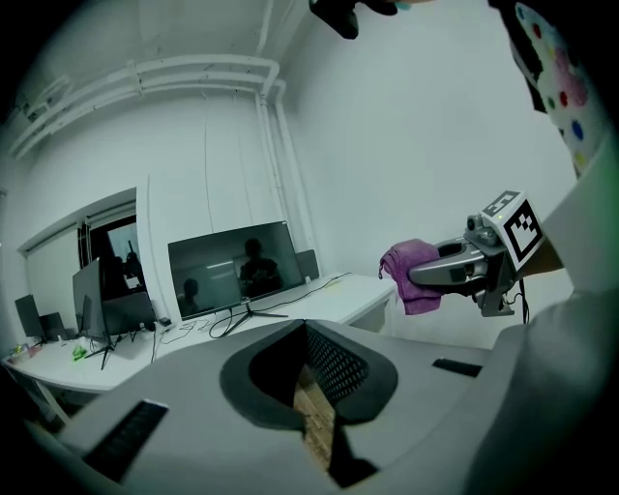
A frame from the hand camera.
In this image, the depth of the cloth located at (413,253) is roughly 18.6 cm.
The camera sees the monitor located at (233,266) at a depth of 65.2 cm.
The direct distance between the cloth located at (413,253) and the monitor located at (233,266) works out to 69.7 cm.
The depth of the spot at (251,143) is 114.7 cm.
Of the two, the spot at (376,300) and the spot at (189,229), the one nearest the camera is the spot at (376,300).
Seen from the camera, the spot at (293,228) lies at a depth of 123.9 cm.
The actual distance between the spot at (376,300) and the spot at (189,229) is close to 128.2 cm.
